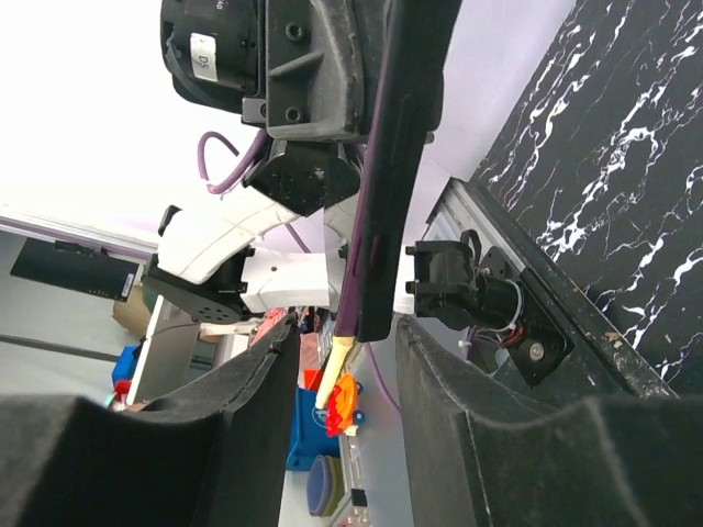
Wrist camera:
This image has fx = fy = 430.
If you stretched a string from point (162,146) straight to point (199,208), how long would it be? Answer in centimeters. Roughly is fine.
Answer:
About 34 cm
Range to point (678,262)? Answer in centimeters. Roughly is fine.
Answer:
About 36 cm
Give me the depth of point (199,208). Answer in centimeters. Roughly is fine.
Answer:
About 40 cm
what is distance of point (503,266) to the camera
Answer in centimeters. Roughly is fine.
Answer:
About 57 cm
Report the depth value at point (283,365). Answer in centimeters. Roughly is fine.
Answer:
About 11 cm
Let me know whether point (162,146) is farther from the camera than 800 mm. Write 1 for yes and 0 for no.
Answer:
0
